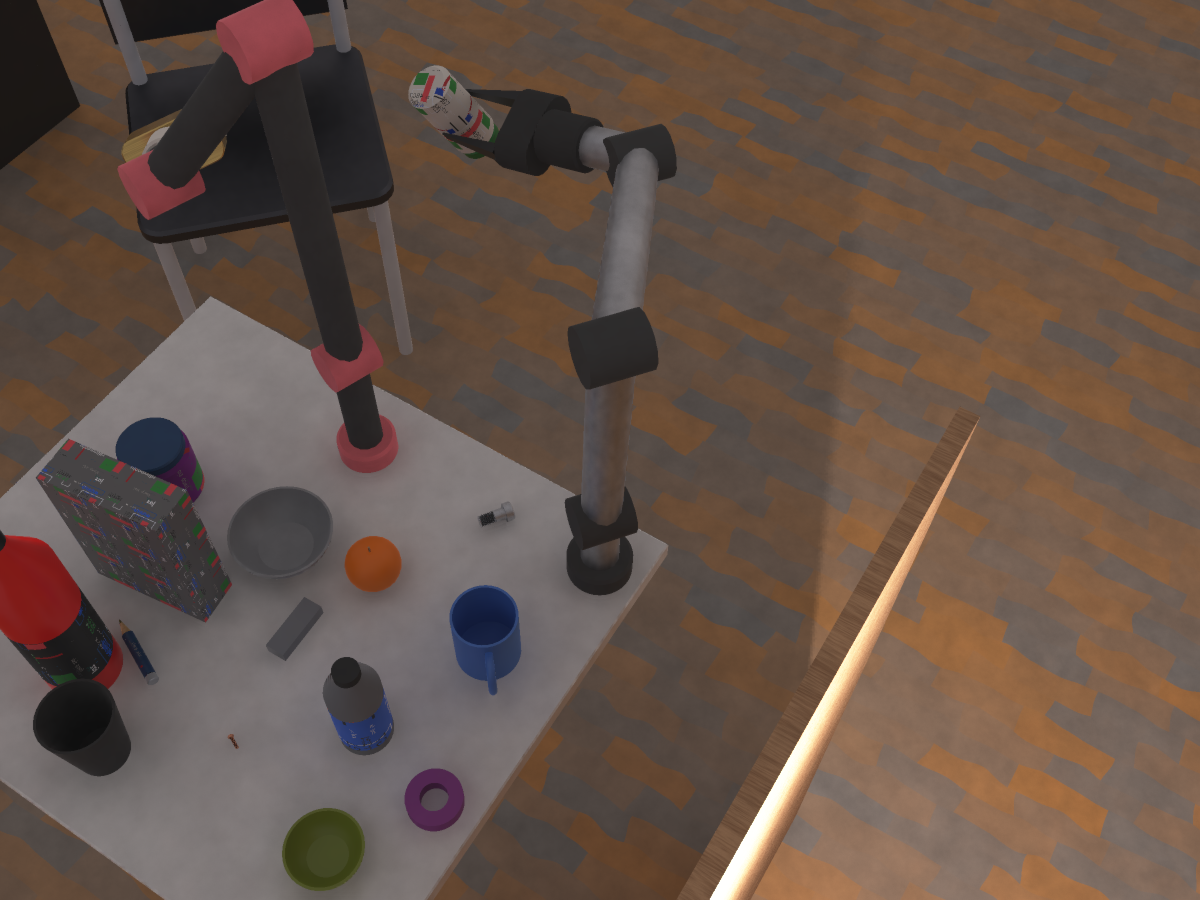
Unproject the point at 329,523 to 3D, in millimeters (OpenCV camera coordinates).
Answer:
(-335, 91, 1586)

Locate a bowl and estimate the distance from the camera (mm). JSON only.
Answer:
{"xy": [280, 532], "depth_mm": 1614}

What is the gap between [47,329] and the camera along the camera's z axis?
2.633 m

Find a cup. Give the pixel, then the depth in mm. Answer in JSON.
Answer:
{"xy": [81, 725], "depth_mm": 1447}

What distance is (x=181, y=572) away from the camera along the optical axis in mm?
1447

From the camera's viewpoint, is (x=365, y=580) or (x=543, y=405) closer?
(x=365, y=580)

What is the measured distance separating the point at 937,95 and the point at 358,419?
2.020 meters

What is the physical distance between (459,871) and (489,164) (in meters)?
1.587

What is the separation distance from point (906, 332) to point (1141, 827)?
1064 mm

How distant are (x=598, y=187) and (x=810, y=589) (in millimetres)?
1081

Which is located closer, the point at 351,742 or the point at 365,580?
the point at 351,742

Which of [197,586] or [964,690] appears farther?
[964,690]

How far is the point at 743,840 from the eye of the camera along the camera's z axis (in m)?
0.934

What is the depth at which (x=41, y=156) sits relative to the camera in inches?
114.45

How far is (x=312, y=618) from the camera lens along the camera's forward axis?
1537 millimetres

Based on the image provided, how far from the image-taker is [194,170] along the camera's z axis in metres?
1.266

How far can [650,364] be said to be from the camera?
3.928 feet

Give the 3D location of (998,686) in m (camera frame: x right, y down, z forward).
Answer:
(0.696, 0.413, 2.233)

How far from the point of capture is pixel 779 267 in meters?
2.760
